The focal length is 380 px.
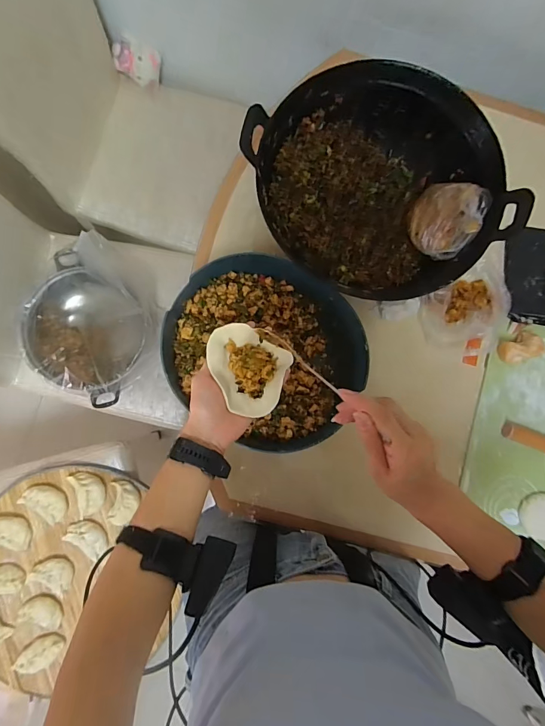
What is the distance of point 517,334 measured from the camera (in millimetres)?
672

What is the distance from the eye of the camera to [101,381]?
2.762ft

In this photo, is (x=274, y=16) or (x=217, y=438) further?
(x=274, y=16)

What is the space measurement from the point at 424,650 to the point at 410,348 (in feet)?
1.457

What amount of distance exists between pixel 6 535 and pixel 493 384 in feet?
3.381

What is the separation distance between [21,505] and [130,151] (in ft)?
2.940

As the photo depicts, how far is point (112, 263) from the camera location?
820 millimetres

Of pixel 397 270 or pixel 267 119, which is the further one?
pixel 397 270

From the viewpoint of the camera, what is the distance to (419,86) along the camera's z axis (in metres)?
0.576

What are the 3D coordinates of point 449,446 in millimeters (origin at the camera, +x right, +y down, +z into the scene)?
(312, 148, 667)

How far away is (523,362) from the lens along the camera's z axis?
2.175 feet

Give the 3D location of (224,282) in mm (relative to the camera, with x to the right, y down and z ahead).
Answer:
(-72, -123, 573)

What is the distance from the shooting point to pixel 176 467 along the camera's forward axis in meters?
0.399

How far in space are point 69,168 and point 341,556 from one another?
3.284ft

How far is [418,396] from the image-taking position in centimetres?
69.0

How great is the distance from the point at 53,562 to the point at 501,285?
3.434 ft

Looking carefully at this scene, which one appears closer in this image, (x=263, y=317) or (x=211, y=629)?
(x=211, y=629)

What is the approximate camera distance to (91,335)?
0.875 meters

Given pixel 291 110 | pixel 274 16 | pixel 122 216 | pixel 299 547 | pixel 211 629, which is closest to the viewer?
pixel 211 629

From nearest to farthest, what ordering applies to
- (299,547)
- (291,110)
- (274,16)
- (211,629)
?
(211,629)
(299,547)
(291,110)
(274,16)

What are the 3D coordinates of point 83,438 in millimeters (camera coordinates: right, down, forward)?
(-692, 276, 1381)

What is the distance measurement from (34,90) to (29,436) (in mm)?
1011

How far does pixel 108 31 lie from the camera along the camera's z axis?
903 millimetres
